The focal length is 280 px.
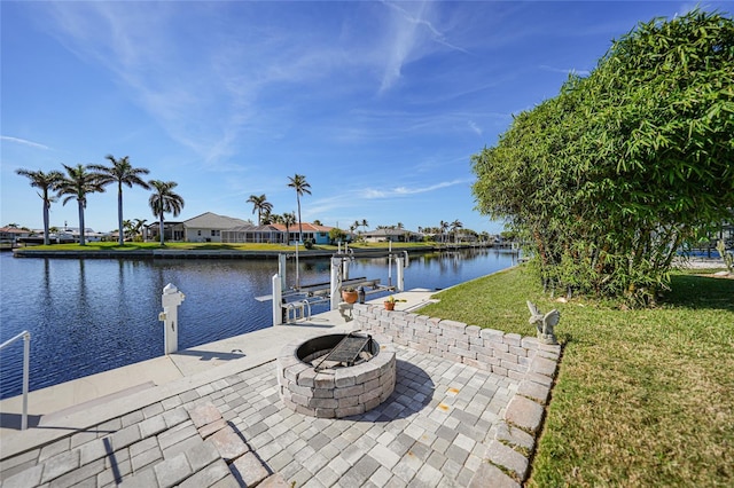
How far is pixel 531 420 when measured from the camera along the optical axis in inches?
111

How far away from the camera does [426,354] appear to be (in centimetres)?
531

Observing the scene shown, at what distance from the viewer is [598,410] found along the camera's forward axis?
9.73 feet

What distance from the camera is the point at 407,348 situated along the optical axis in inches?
219

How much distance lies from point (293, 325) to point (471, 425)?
516 cm

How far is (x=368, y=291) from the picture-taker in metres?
12.6

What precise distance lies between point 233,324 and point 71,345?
4280 millimetres

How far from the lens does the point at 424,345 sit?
539 cm

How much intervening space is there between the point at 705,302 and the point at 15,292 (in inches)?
1082

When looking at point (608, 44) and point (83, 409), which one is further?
point (608, 44)

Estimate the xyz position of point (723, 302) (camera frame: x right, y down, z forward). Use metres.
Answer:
(8.44, 1.40, 6.52)

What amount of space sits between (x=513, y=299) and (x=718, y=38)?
6.55 m

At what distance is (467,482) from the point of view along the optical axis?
2.47m

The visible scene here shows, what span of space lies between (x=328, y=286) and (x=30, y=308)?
1249 centimetres

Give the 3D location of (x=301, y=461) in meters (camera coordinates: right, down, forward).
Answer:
(-0.66, 2.16, 2.74)

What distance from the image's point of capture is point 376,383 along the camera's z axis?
3617mm

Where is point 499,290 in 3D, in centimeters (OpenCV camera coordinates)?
(483, 169, 1002)

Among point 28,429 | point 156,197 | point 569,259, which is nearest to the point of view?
point 28,429

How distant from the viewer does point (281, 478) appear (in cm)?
236

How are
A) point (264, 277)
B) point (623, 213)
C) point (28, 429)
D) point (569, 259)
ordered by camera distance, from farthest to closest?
point (264, 277), point (569, 259), point (623, 213), point (28, 429)

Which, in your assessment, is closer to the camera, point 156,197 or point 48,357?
point 48,357

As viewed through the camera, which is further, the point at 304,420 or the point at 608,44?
the point at 608,44

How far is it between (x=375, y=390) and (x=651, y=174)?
6339 millimetres
